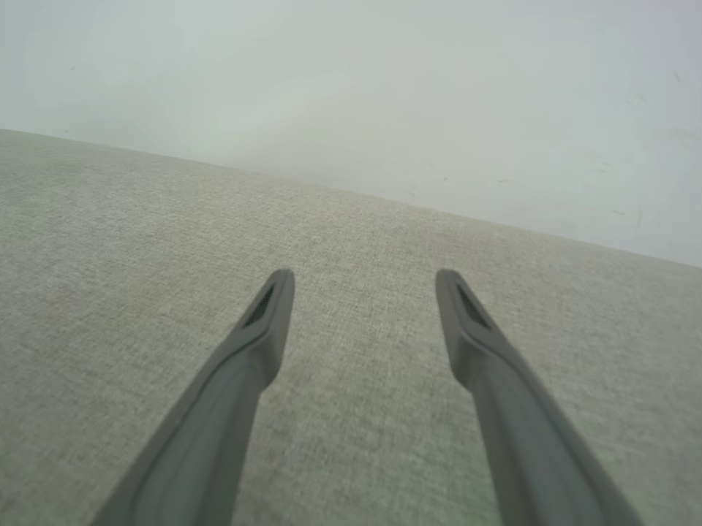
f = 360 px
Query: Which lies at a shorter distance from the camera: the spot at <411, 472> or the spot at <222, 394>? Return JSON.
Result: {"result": "spot at <222, 394>"}
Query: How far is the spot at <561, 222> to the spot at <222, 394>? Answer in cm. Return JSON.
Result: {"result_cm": 47.1}
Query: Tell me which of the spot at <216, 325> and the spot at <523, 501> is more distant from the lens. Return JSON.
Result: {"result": "spot at <216, 325>"}
